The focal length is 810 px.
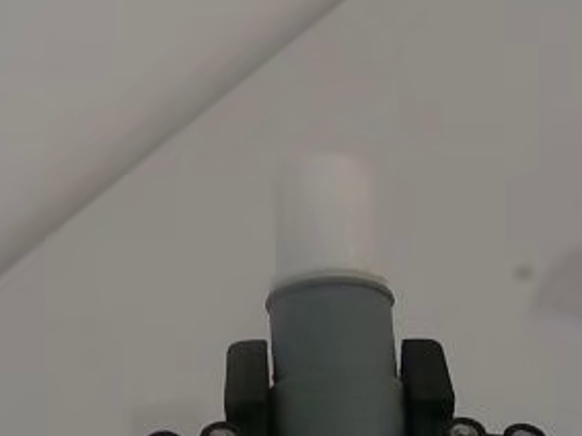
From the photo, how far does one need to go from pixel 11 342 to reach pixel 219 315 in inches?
2.93

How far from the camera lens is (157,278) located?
300 mm

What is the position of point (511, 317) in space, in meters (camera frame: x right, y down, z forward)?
(0.075, 0.034, 0.272)

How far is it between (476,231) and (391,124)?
6.3cm

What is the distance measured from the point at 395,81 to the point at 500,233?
0.296 ft

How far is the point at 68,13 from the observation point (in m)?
0.309

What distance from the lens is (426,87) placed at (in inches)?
13.60

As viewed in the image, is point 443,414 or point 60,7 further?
point 60,7

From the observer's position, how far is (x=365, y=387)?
0.474 ft

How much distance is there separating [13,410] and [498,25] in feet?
0.843

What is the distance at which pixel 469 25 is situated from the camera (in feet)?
1.203

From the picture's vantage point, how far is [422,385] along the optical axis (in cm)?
14.9

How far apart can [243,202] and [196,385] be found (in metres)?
0.079

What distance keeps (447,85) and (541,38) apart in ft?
0.165

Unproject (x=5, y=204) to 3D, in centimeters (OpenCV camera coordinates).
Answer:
(-11.4, -0.5, 32.5)

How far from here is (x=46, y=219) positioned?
0.330 meters

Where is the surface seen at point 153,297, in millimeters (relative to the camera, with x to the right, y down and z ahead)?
(-50, 29, 295)

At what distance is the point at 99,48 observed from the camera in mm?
328

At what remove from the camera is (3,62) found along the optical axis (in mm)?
299
